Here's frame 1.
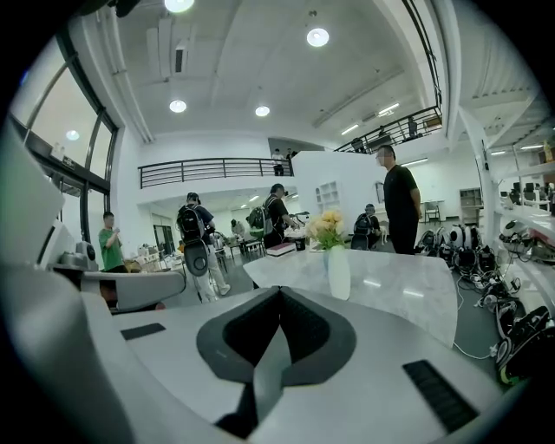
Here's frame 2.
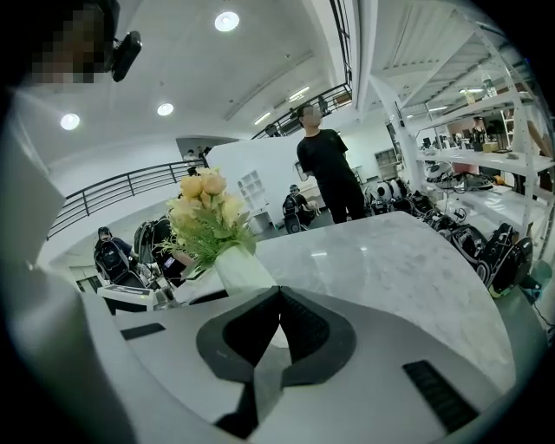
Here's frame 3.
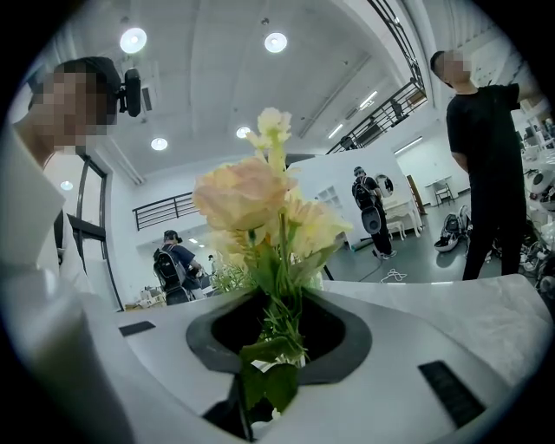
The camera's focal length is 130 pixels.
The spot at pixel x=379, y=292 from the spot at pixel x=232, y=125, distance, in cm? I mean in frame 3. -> 627 cm
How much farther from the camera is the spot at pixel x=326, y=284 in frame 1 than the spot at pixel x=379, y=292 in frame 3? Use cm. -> 13 cm
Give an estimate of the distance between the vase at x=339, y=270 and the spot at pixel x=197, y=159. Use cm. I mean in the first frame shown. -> 550 cm
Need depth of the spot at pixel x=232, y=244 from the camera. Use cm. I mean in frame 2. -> 17 cm
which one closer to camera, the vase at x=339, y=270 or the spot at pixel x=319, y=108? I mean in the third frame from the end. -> the vase at x=339, y=270
